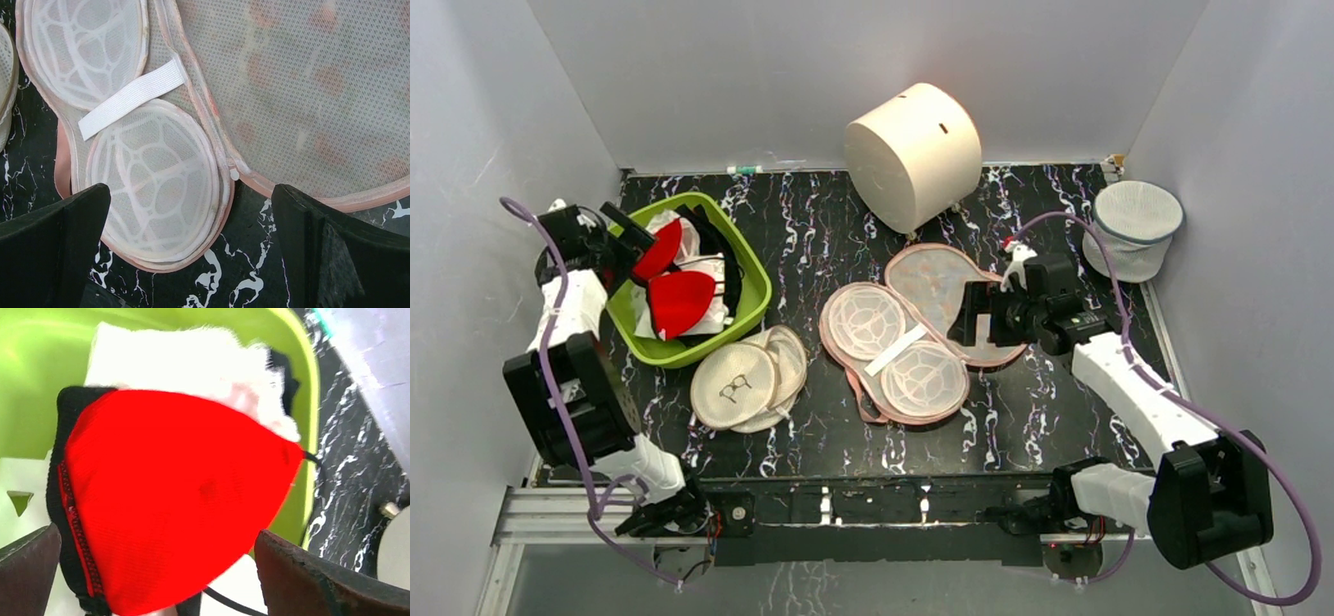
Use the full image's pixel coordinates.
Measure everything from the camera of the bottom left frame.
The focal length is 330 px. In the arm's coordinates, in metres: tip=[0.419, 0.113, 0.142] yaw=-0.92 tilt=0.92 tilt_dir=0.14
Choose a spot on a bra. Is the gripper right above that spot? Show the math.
Bra: pixel (177, 491)
Where the gripper would land: (139, 530)
Error right in the image: about 0.021 m
Error up in the image: about 0.018 m
Image right, in the arm's axes = (cos(yaw), sin(yaw)) = (cos(-0.92), sin(-0.92)) = (0.606, -0.796)
Image up, in the arm's axes = (-sin(yaw), cos(yaw)) = (0.796, 0.606)
Move = error right * image right + error up * image up = 0.021 * (0.606, -0.796) + 0.018 * (0.796, 0.606) = (0.027, -0.006) m
Target = tip + move = (0.419, 0.113) + (0.027, -0.006) = (0.446, 0.107) m
Length of the move = sqrt(0.027^2 + (-0.006)^2) = 0.028 m
Lined up (within 0.02 m)? 0.028 >= 0.02, so no
